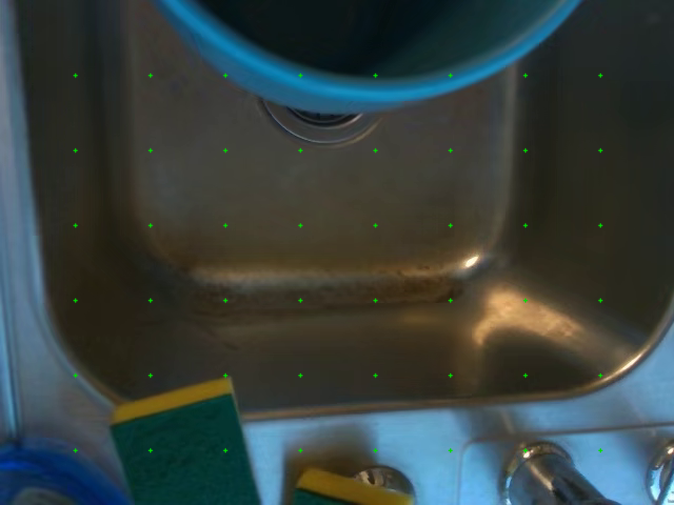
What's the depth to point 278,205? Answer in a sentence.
That's 479 mm.
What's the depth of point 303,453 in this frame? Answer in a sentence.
It's roughly 372 mm from the lens.
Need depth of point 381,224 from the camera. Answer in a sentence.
It's about 499 mm away.
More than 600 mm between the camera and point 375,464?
no
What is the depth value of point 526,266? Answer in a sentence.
That's 497 mm.
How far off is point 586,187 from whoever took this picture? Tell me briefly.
Estimated at 443 mm.
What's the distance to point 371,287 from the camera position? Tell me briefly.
Somewhere near 504 mm.
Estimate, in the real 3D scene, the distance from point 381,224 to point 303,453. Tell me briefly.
Around 197 mm.
